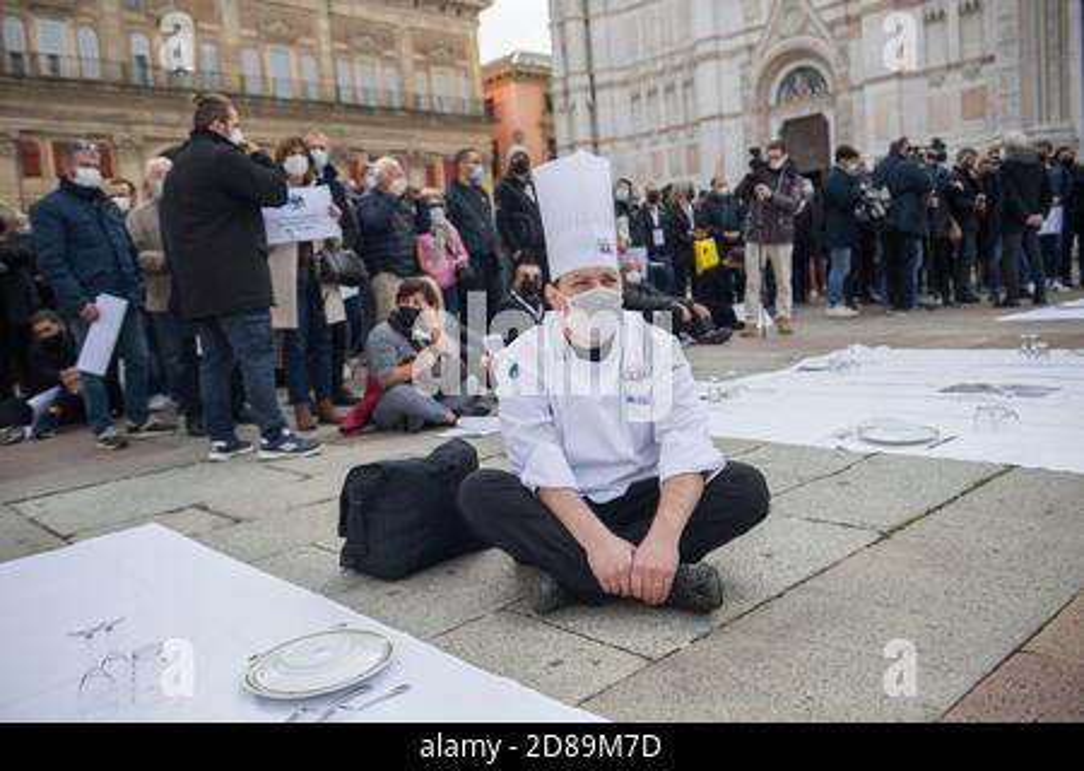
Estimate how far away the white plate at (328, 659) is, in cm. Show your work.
Opposite edges: (244, 685), (392, 644)
Actual span ≈ 35.2 cm
Span in the image = sqrt((392 - 244)^2 + (685 - 644)^2) = 154 px
Focal length ≈ 910 px
Depth = focal length * actual span / span in the image = 910 * 35.2 / 154 = 208.0 cm
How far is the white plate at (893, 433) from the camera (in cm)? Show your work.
Opposite edges: (856, 433), (940, 433)
Actual span ≈ 36.7 cm
Span in the image = 940 - 856 = 84 px
Depth = focal length * actual span / span in the image = 910 * 36.7 / 84 = 397.6 cm
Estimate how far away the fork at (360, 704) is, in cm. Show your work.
Opposite edges: (320, 717), (409, 691)
Actual span ≈ 20.1 cm
Span in the image = sqrt((409 - 320)^2 + (717 - 691)^2) = 93 px
Depth = focal length * actual span / span in the image = 910 * 20.1 / 93 = 196.7 cm
